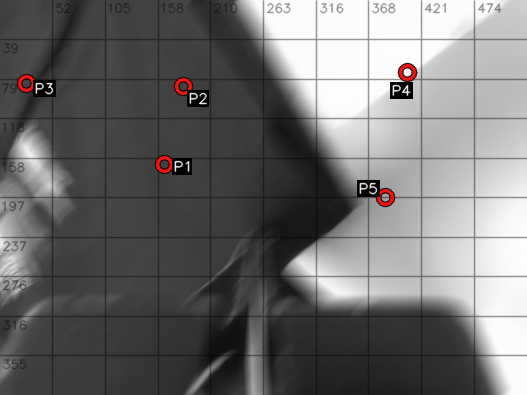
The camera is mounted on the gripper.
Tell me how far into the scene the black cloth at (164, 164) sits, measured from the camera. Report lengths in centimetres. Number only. 19.4
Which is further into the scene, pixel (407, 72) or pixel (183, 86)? pixel (183, 86)
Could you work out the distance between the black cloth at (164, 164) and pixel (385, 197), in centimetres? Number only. 12.9
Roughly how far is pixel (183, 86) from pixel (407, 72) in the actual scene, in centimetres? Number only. 11.4
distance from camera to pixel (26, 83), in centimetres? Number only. 26.2
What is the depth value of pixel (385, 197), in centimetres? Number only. 12.6
